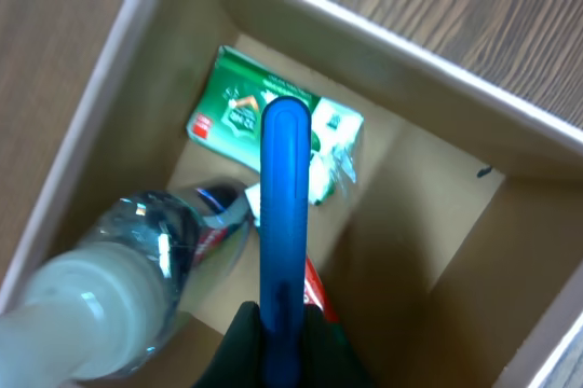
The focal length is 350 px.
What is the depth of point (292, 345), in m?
0.076
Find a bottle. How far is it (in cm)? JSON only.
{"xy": [95, 317], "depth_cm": 10.6}
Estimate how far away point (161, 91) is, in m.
0.167
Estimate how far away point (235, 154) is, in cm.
19.9
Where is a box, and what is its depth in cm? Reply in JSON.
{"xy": [468, 254], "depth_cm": 19.9}
